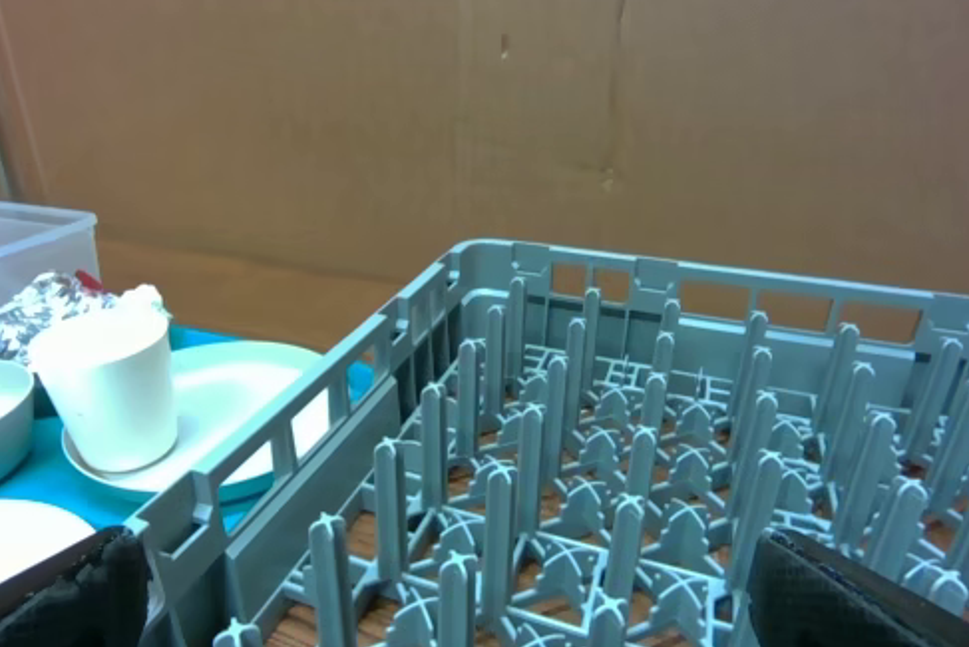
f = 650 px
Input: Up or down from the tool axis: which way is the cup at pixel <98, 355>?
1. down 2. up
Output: 1
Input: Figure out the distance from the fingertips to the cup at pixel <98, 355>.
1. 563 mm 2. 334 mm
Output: 2
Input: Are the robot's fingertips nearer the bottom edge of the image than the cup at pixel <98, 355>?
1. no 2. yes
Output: 2
